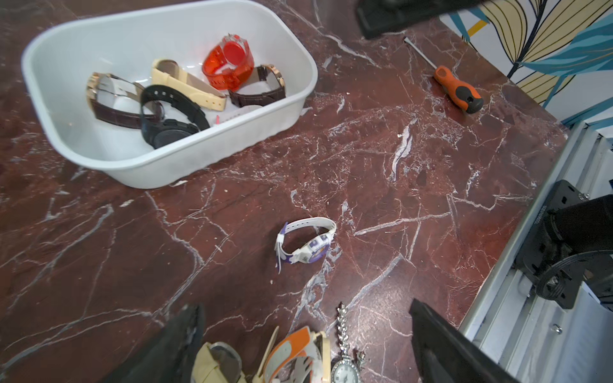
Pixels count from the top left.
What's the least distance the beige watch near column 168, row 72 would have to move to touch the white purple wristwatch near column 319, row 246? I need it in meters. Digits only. 0.148
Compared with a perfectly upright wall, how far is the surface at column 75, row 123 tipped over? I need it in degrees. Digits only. 5
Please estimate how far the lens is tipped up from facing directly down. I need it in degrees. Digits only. 27
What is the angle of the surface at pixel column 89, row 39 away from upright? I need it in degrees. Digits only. 10
